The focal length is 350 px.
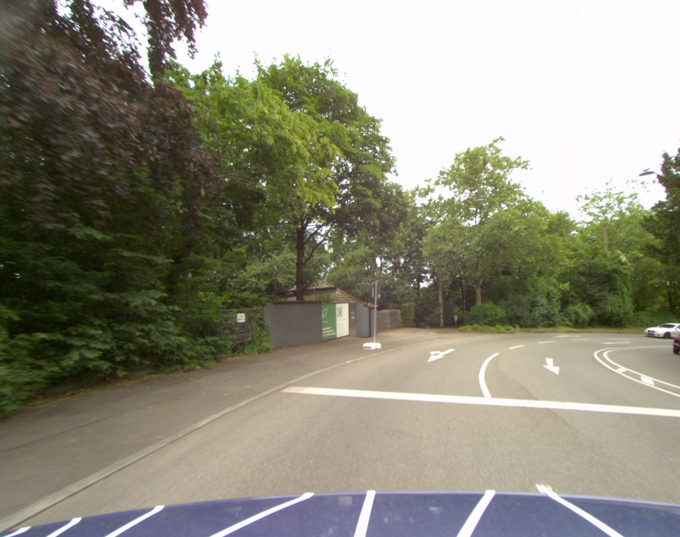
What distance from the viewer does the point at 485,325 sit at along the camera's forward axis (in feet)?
96.5

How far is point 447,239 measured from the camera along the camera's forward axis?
2936cm

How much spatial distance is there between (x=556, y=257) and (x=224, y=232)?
25.7m

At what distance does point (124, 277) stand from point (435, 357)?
10855 mm

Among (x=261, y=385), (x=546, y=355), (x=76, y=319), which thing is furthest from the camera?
(x=546, y=355)

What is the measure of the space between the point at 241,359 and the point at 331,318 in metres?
7.48

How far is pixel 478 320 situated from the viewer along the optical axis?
2992 centimetres

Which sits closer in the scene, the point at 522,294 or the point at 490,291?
the point at 522,294

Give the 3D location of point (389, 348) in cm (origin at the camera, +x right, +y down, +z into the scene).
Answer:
(251, 392, 1679)

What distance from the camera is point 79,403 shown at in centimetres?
632

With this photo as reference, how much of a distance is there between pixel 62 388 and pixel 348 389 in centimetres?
517

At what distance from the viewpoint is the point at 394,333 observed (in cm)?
2769

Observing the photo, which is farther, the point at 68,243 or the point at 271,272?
the point at 271,272

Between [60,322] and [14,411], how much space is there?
1.44 metres

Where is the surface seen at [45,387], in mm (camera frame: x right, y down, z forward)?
(-4147, 1719, 5252)

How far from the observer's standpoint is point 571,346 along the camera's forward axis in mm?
21749

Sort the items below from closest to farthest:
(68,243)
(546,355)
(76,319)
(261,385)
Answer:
(68,243) → (76,319) → (261,385) → (546,355)

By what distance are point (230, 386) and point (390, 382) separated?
3777mm

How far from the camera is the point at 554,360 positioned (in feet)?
46.9

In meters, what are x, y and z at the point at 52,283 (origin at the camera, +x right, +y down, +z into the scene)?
(-4.26, 0.27, 5.76)

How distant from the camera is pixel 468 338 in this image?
23880 millimetres

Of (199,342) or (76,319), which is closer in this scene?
(76,319)

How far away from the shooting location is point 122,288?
732 cm
